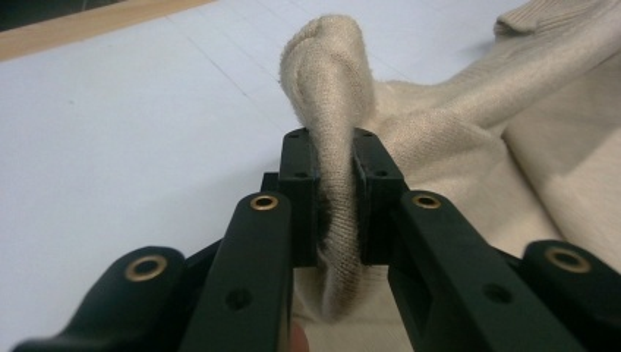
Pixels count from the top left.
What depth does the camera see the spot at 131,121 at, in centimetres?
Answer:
22.8 centimetres
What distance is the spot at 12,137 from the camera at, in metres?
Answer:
0.216 metres
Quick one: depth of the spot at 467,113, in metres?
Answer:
0.138 metres
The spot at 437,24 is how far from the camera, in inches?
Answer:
12.5 inches
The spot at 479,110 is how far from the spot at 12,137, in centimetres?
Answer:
28.9 centimetres
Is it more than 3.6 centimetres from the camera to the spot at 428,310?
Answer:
Yep
